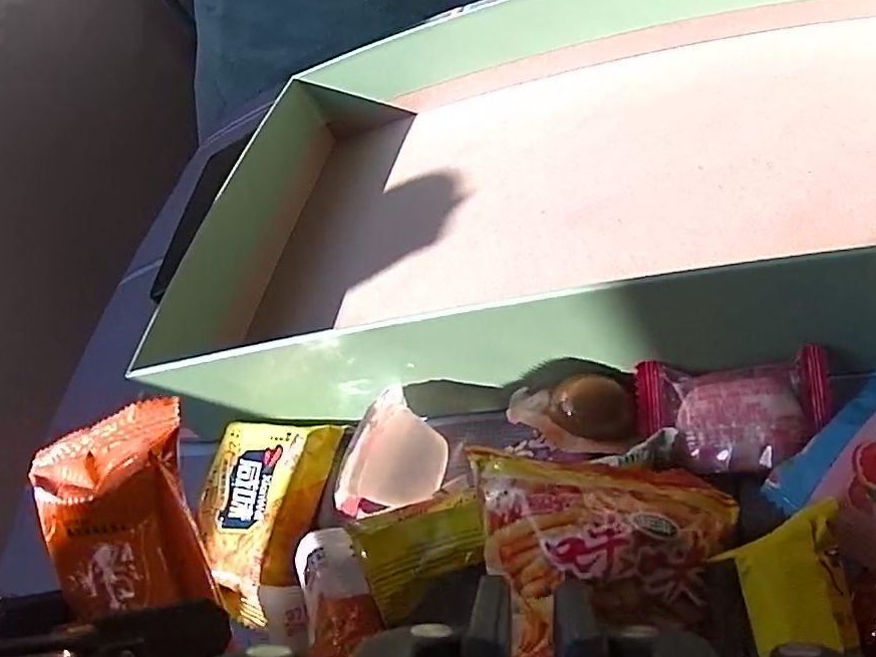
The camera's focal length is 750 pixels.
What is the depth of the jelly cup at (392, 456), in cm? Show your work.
Actual span ≈ 4.4 cm
Edges: (337, 507), (428, 425)
Span in the image = sqrt((428 - 337)^2 + (507 - 425)^2) = 122 px
Depth = focal length * actual span / span in the image = 750 * 4.4 / 122 = 27.0 cm
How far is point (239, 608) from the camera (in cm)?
27.1
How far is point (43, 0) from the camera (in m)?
0.914
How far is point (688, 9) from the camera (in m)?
0.353
